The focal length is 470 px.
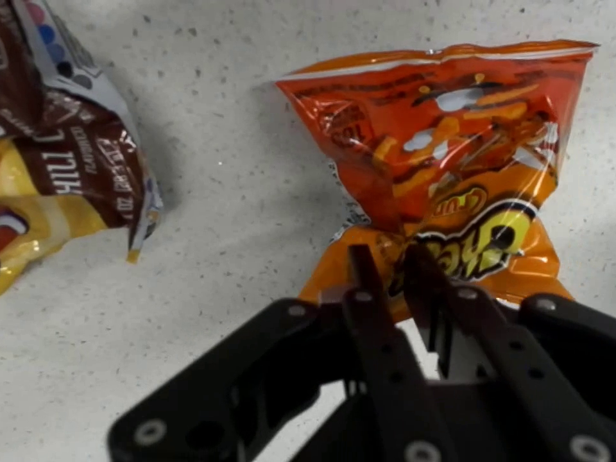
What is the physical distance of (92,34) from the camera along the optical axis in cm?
16.4

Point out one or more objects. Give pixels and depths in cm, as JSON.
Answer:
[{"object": "speckled white counter", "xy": [198, 301], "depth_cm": 24.3}, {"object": "orange bag", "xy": [442, 167], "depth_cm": 16.3}]

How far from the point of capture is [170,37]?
0.167 meters

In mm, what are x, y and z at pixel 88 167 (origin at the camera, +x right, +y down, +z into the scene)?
(-74, -21, 156)

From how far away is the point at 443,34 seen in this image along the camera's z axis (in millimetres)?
177

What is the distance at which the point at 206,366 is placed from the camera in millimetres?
98

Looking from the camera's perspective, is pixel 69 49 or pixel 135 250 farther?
pixel 135 250

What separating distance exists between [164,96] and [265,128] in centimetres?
4.1

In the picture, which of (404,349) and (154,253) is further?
(154,253)

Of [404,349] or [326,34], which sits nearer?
[404,349]

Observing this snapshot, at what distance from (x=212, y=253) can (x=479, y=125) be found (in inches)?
5.19

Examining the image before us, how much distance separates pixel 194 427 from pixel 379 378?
3.4cm

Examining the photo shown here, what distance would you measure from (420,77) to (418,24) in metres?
0.030

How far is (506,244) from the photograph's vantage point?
16.9 centimetres

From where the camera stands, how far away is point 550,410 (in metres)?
0.077

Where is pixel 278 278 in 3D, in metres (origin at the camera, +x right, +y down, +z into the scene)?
(-0.015, 0.024, 0.240)

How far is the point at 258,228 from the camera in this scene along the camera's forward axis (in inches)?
8.66

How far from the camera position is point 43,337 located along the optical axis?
0.806 ft
